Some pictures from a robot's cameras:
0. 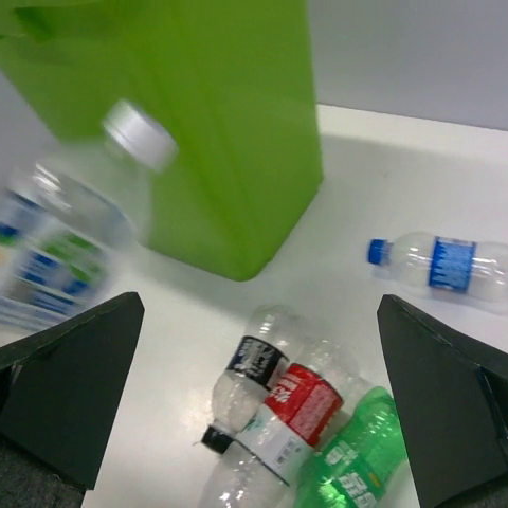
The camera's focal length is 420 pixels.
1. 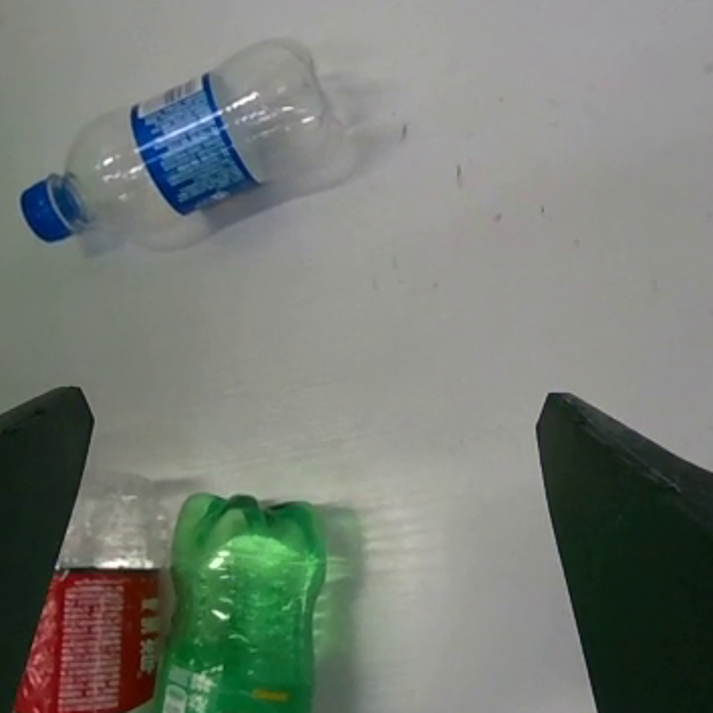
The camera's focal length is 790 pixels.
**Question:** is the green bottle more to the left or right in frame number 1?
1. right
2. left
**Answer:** 2

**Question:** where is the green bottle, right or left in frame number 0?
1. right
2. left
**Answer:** 1

